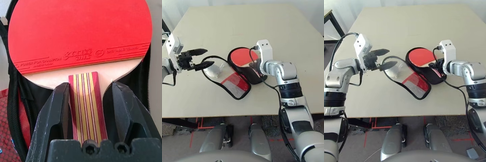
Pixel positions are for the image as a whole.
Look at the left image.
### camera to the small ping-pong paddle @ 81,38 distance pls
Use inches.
5.8 inches

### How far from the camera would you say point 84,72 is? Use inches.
5.4 inches

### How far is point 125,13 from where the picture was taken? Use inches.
5.8 inches

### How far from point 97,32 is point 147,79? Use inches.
3.1 inches

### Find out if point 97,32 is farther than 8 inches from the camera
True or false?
false

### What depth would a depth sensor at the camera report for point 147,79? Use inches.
6.6 inches

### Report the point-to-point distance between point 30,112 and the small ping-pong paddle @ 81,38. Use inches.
4.0 inches

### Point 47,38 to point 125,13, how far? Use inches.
3.4 inches

